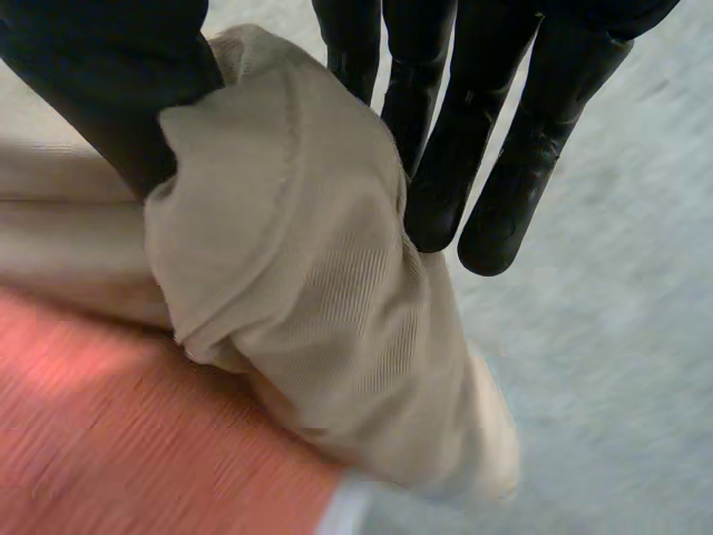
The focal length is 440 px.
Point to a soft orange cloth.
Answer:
(111, 436)

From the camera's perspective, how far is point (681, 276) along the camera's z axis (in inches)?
20.15

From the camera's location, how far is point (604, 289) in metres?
0.533

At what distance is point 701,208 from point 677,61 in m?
0.168

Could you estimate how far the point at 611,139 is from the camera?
0.512 m

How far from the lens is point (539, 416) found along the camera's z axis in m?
0.569

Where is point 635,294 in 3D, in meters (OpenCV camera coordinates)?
(0.341, 0.037, 0.525)

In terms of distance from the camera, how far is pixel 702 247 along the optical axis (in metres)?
0.503

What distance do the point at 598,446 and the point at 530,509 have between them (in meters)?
0.127

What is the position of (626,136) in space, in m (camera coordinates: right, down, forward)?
(0.320, -0.149, 0.508)

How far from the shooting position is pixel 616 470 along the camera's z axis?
55.5 cm

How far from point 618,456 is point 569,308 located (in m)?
0.201

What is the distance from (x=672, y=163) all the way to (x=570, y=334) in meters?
0.230

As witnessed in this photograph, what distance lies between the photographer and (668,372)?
527mm

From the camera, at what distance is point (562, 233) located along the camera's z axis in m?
0.537
